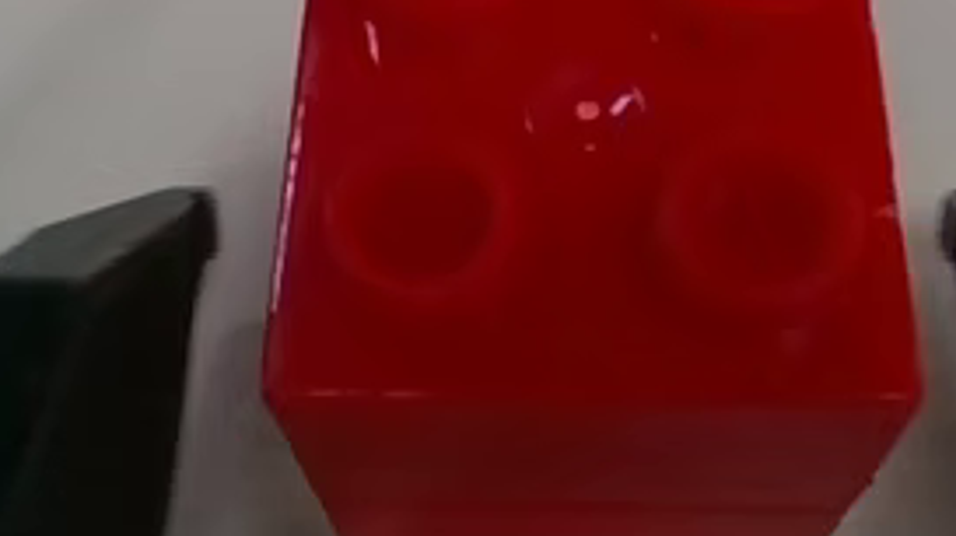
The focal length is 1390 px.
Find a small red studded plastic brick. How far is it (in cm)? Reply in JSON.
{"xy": [600, 222], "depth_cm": 7.6}
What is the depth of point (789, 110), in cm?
7.9
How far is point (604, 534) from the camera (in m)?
0.09
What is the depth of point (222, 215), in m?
0.11
